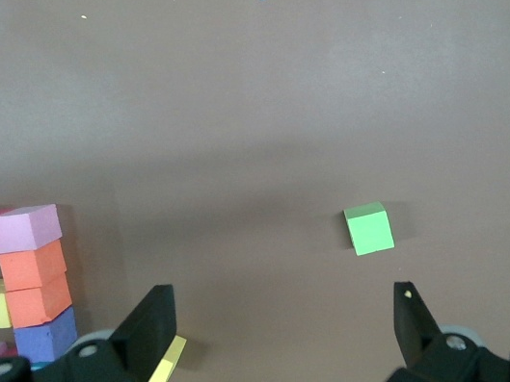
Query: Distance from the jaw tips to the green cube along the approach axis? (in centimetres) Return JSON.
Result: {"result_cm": 38.9}
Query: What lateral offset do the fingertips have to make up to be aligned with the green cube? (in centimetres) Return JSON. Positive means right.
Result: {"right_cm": 10.3}
